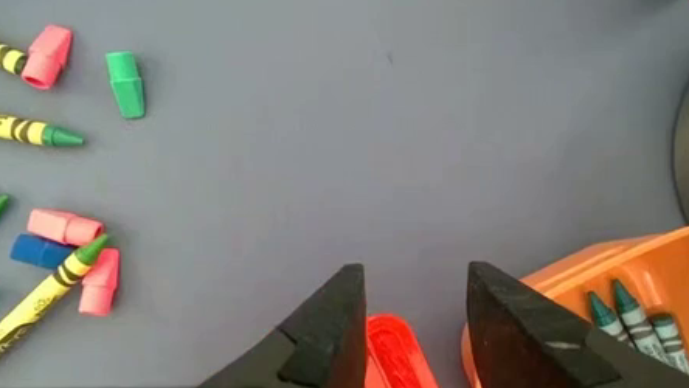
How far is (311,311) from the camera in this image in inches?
3.19

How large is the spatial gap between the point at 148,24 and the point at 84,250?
9.1 centimetres

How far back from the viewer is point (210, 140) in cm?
20.2

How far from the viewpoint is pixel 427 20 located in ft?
0.68

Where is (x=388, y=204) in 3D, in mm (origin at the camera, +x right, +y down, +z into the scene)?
(18, 4, 201)

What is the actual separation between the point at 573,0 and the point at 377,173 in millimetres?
108

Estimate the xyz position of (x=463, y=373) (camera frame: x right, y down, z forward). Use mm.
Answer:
(48, 72, 198)

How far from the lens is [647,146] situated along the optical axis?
0.20 meters

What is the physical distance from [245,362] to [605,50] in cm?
20.3

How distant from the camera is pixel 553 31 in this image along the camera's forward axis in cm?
20.6

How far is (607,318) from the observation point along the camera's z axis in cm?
19.2

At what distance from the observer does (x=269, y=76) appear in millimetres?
203

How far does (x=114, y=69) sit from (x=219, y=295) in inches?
3.70

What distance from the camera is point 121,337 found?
0.20m

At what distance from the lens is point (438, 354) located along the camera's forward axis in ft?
0.65

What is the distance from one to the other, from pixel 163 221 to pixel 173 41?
7.1 cm

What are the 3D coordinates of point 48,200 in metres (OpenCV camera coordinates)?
(-0.114, 0.003, 0.199)

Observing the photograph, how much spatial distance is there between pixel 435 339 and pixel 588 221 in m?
0.08
